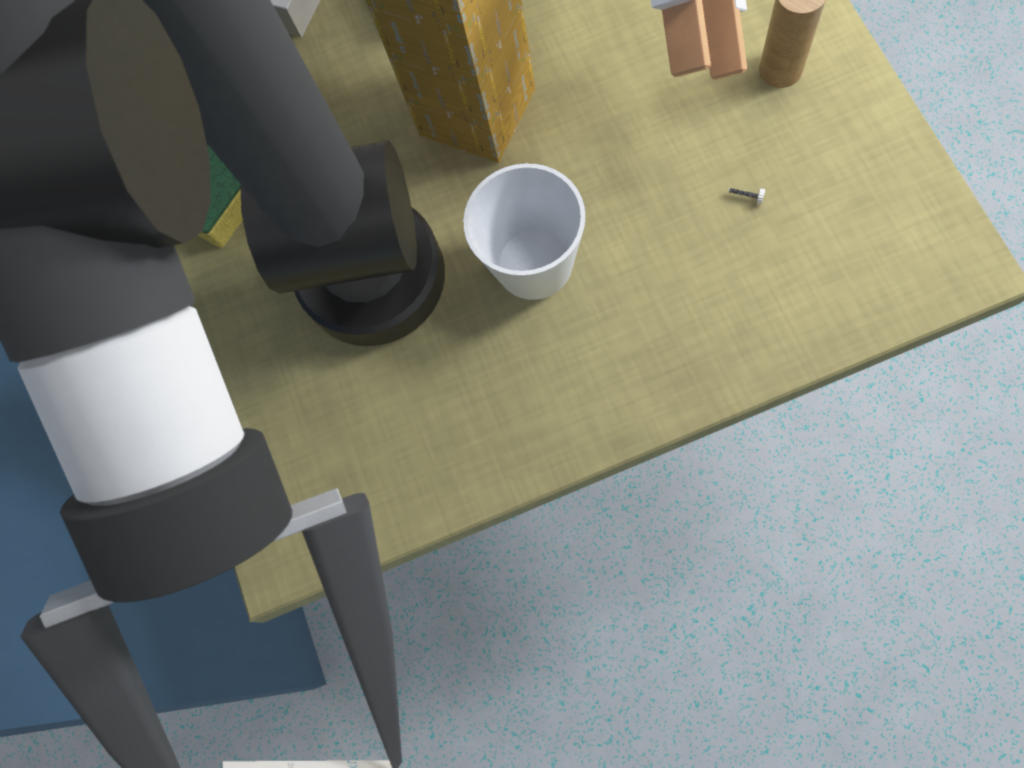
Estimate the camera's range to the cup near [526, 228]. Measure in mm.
696
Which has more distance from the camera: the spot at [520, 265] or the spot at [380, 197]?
spot at [520, 265]
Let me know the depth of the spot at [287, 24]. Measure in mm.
766
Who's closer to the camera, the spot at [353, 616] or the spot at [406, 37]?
spot at [353, 616]
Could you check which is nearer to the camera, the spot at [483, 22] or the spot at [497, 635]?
spot at [483, 22]
